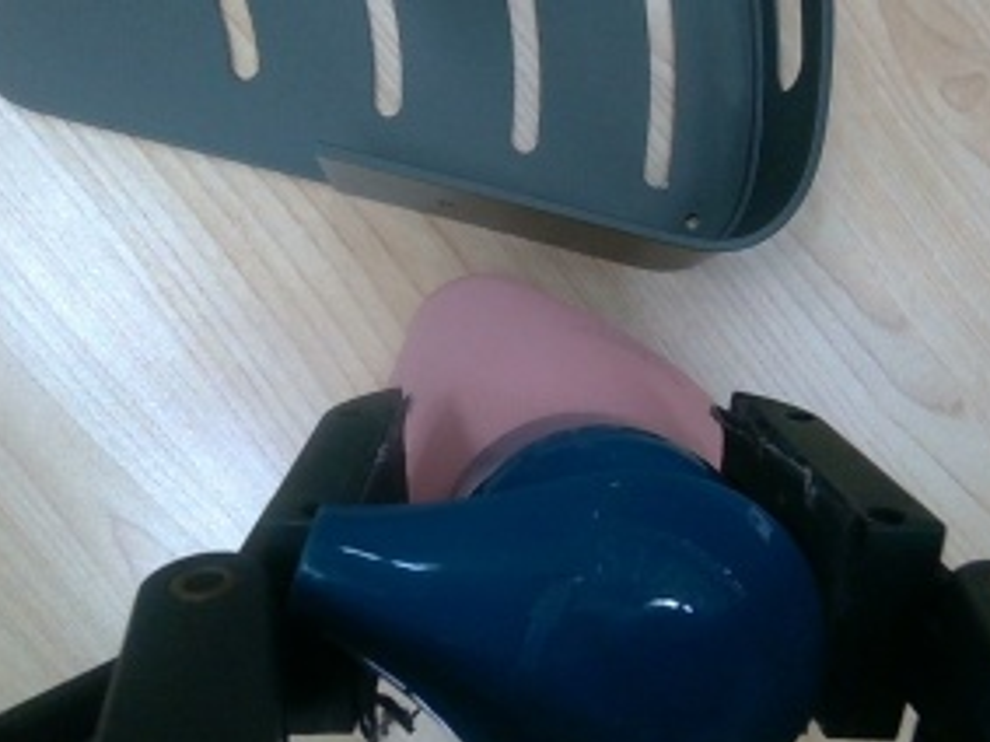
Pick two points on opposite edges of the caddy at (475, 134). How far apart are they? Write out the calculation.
Physical span: about 18.7 cm
Opposite edges: (127, 134), (823, 134)
Apparent span = 823 - 127 = 696 px
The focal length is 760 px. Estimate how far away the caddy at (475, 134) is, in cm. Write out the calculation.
Depth = focal length * physical span / apparent span = 760 * 18.7 / 696 = 20.4 cm
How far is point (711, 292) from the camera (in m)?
0.231
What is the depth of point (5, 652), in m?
0.222
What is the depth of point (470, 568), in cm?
7.3
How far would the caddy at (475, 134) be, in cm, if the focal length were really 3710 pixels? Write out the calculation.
Depth = focal length * physical span / apparent span = 3710 * 18.7 / 696 = 99.7 cm
